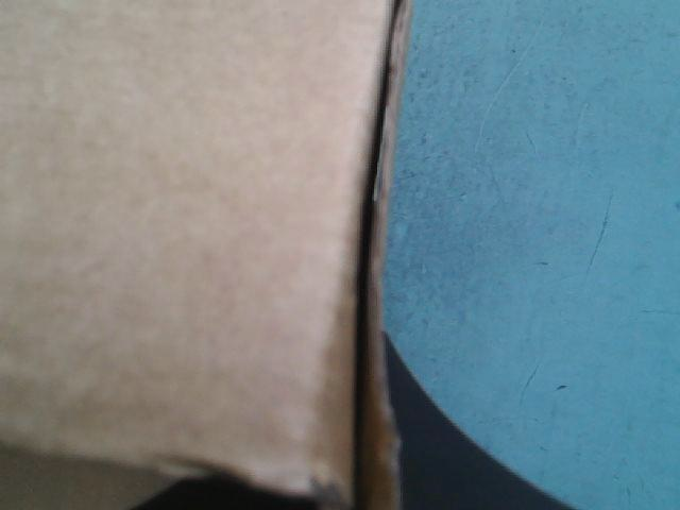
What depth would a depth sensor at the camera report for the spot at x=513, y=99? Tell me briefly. That's 28.1 cm.
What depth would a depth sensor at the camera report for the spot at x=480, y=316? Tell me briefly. That's 24.2 cm.
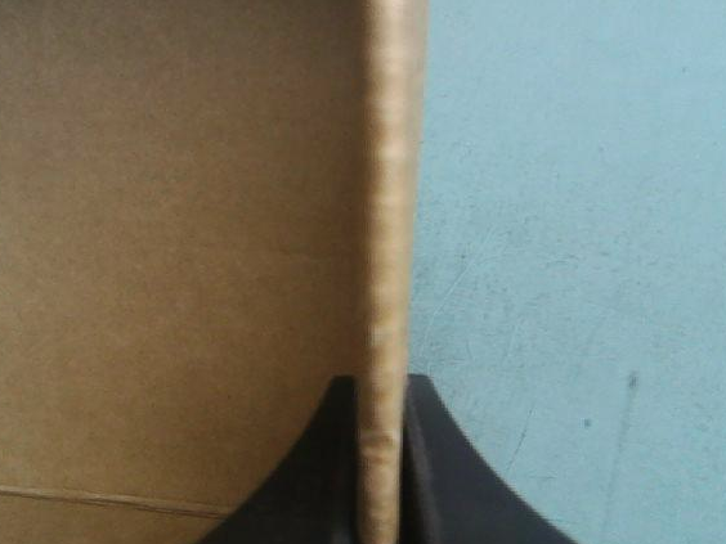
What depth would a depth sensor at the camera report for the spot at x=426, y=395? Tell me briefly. That's 11.0 cm.
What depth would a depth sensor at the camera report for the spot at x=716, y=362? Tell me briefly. That's 37.2 cm.
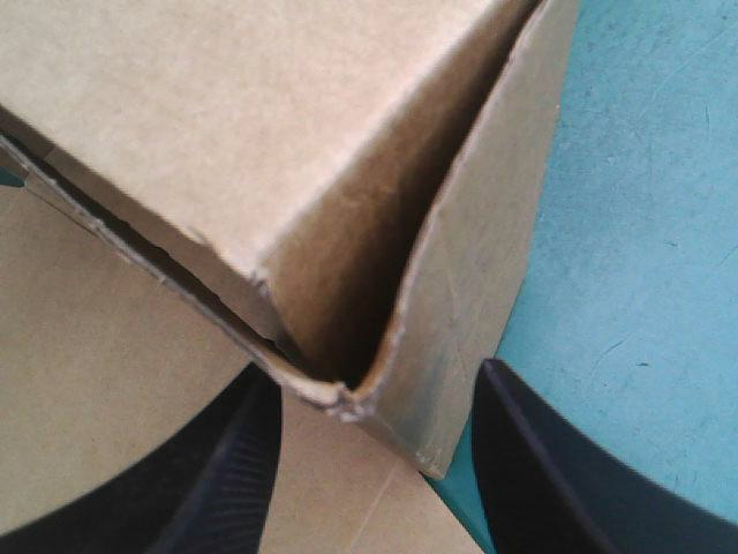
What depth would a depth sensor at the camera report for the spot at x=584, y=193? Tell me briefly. That's 27.1 cm.
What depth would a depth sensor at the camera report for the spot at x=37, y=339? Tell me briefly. That's 31.3 cm.
